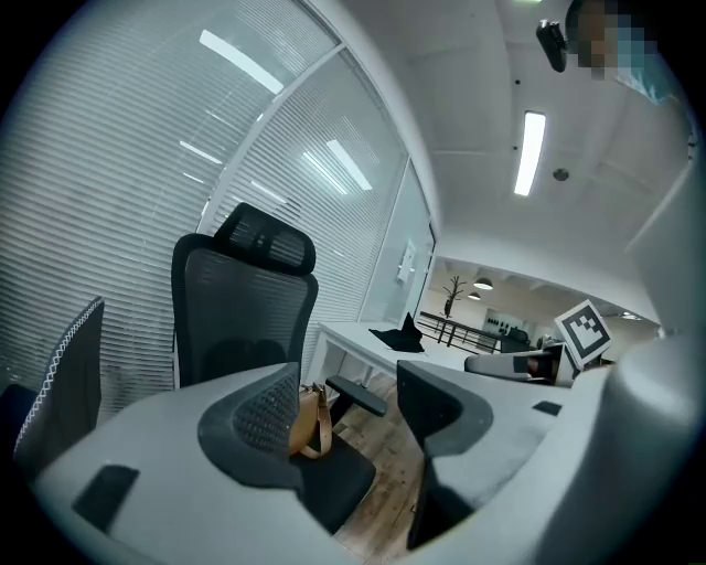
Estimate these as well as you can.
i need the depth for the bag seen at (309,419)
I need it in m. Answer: 0.413 m
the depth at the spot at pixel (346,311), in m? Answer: 1.155 m
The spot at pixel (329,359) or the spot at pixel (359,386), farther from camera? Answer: the spot at pixel (329,359)
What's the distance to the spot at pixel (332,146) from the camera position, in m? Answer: 0.719 m
